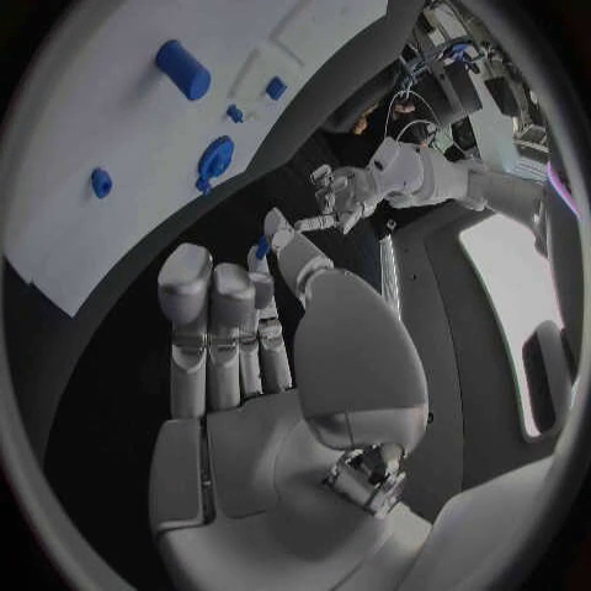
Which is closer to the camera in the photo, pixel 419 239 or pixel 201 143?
pixel 201 143

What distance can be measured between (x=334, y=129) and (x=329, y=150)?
1.128 metres

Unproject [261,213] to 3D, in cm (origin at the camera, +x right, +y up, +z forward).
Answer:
(-16.5, 37.4, 89.7)

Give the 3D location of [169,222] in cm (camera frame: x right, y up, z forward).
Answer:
(-20.1, 9.7, 22.0)

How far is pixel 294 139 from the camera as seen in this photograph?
467mm

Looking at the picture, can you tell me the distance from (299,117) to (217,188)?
256 millimetres

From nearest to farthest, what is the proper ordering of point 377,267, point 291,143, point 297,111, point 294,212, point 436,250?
1. point 297,111
2. point 291,143
3. point 294,212
4. point 436,250
5. point 377,267

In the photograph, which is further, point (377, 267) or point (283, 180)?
point (377, 267)

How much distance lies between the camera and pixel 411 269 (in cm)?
177.8

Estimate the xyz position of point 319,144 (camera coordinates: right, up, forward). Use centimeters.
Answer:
(37.1, 154.2, 176.8)

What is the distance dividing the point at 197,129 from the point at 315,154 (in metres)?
1.904

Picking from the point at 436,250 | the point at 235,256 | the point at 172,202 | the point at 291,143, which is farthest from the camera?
the point at 436,250

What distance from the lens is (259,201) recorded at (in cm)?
90.6

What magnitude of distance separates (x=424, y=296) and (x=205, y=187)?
2.075 metres

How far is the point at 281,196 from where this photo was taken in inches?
41.50

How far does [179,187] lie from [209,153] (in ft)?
0.186

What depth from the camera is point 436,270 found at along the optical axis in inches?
57.49

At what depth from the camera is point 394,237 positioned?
7.522 ft

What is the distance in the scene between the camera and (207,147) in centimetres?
16.4

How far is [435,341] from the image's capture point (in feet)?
3.916

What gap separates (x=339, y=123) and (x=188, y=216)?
1.335 m

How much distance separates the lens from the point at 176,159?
13.3 cm

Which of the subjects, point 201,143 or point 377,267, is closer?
point 201,143
